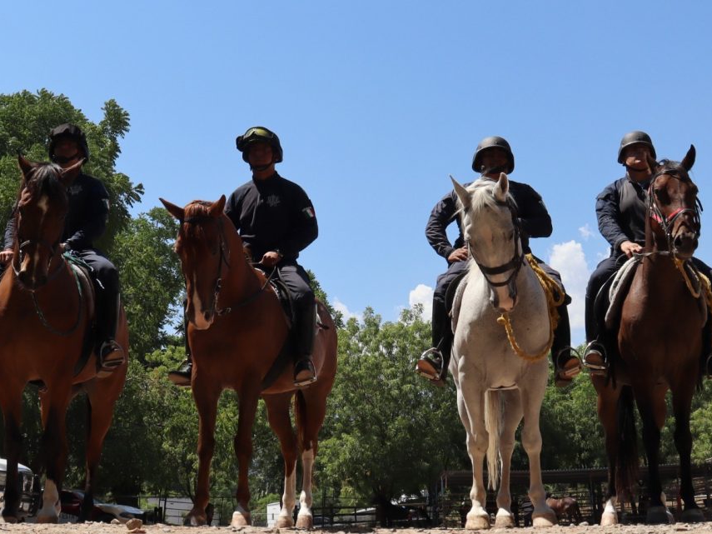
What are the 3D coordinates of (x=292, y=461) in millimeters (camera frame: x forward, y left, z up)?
(12376, 789, -2430)

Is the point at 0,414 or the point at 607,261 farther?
the point at 0,414

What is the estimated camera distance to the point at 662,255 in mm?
10085

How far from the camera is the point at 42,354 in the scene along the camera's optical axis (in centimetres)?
999

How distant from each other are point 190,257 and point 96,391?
3.39 metres

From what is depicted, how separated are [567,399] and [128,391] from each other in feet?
104

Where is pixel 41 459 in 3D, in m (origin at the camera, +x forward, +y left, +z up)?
(10.07, 3.18, -1.95)

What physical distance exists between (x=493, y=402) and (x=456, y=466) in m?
37.5

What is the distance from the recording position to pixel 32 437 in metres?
30.1

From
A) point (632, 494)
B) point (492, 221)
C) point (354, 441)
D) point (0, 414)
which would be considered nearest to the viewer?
point (492, 221)

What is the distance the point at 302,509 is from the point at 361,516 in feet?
122

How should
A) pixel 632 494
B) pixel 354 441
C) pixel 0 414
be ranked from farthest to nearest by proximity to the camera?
pixel 354 441 → pixel 0 414 → pixel 632 494

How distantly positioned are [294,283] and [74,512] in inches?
621

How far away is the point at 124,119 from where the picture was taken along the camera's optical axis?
3835 cm

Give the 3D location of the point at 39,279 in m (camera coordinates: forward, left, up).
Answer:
(9.63, 3.06, -0.12)

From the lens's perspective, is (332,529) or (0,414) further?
(0,414)

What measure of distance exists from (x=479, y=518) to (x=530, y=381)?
1.44m

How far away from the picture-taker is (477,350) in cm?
958

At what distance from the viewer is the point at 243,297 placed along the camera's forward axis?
10458 mm

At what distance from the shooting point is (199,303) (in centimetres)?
954

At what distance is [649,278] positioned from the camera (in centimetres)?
1014

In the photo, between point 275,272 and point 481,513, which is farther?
point 275,272

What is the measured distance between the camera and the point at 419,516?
4485 cm
